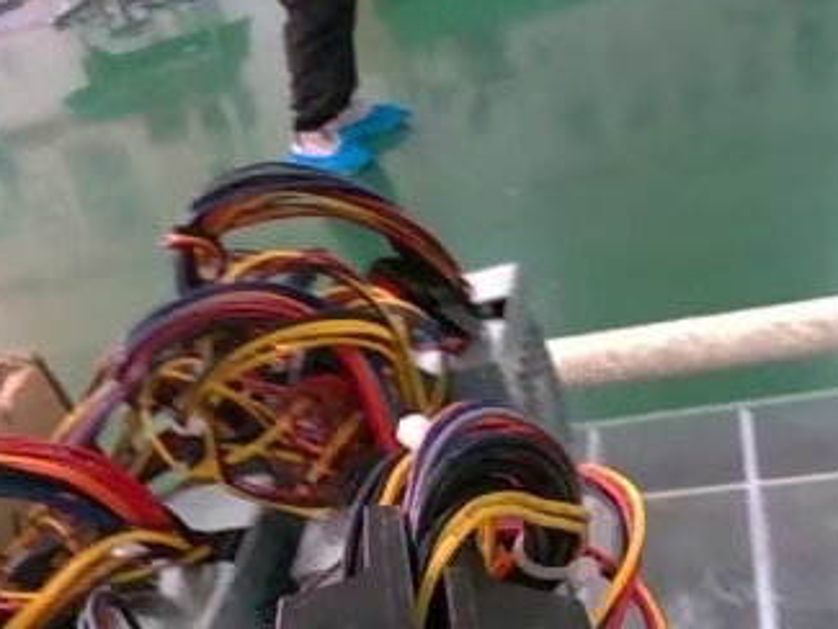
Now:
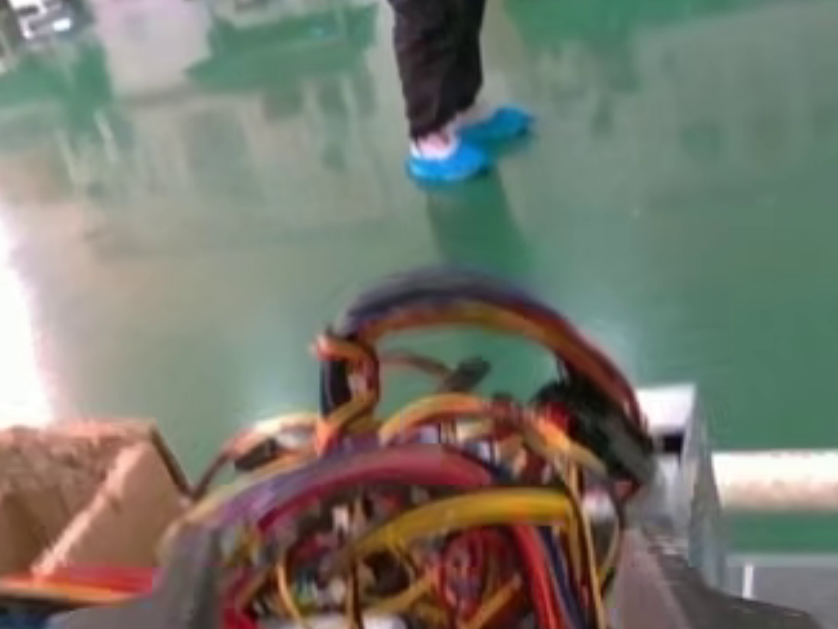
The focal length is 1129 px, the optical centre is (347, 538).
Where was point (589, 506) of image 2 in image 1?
[419, 356]
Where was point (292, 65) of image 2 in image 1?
[171, 86]
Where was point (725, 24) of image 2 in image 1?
[582, 9]
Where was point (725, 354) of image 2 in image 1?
[610, 316]
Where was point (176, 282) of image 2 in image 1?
[73, 303]
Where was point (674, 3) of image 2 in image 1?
out of view
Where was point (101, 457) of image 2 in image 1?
out of view
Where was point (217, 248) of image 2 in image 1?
[111, 267]
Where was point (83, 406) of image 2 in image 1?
out of view
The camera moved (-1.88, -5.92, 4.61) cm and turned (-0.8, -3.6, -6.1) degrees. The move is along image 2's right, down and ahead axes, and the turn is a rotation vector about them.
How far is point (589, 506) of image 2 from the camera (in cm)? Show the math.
Match in image 1: (419, 356)
Lens distortion: small
Corrected for the turn = (419, 356) rotated by (0.8, 3.6, 6.1) degrees = (511, 351)
Shift in y = 351 - 506 = -155 px
Pixels from centre = 351 - 538 = -187 px
Depth = (focal length · move down - pixels from centre · move ahead) / shift = (1129 · (-5.92) - (-187) · 4.61) / (-155) = (-6683.68 - (-862.07)) / (-155) = -5821.61 / (-155) = 37.6 cm
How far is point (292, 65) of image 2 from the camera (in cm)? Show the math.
Match in image 1: (171, 86)
Lens distortion: small
Corrected for the turn = (171, 86) rotated by (0.8, 3.6, 6.1) degrees = (292, 58)
Shift in y = 58 - 65 = -7 px, too small to triangulate
Estimated depth ≈ 479.0 cm
